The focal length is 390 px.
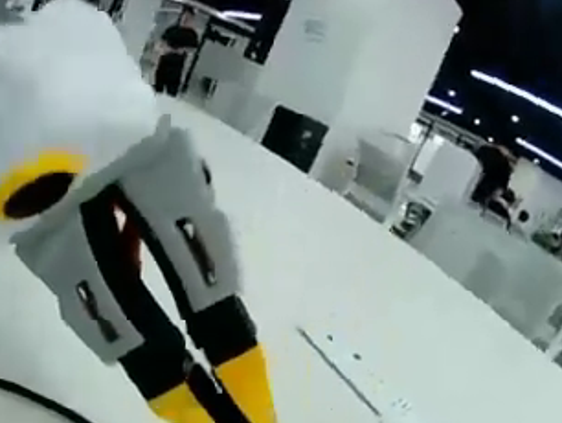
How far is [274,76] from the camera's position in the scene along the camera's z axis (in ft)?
10.782

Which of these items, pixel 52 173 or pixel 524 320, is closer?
pixel 52 173

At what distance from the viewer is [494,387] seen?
445mm

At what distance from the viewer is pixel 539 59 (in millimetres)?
3498

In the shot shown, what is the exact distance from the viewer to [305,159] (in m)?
2.866

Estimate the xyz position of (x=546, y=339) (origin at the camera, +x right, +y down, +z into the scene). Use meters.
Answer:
(1.405, 0.605, 1.590)

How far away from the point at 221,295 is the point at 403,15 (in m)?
3.197

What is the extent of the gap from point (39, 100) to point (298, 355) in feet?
1.073

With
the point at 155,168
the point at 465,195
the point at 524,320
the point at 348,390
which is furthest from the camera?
the point at 465,195

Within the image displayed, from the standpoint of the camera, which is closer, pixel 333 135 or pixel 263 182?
pixel 263 182

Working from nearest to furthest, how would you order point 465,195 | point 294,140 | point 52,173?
point 52,173, point 465,195, point 294,140

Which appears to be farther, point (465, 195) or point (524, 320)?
point (465, 195)

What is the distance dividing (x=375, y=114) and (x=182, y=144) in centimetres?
315.7

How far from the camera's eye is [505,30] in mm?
3444

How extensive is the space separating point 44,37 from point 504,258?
1.040m

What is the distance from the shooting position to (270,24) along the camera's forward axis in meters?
3.572

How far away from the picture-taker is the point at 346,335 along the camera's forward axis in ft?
1.368

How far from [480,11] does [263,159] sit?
379.1 cm

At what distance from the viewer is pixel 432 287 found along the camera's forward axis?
73.3 cm

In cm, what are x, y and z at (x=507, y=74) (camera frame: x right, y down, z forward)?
(308.7, -194.2, 438.4)

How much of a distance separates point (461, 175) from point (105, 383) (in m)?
2.393

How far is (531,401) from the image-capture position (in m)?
0.444

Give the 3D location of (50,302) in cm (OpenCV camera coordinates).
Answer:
(-18.6, 7.0, 26.6)
